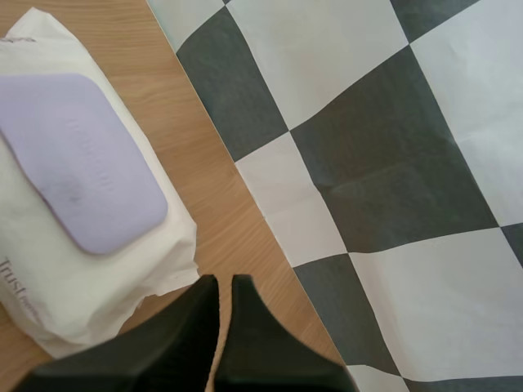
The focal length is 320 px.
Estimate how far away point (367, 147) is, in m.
0.292
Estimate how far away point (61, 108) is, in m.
0.186
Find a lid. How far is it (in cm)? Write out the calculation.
Position in the image: (78, 159)
Edge pixels: (25, 75), (133, 240)
Size in pixels = √((133 − 25)² + (240 − 75)²) = 197 px
Actual size ≈ 11.3 cm
Distance from the camera = focal length × actual size / size in pixels = 320 × 11.3 / 197 = 18.4 cm
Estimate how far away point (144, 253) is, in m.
0.200
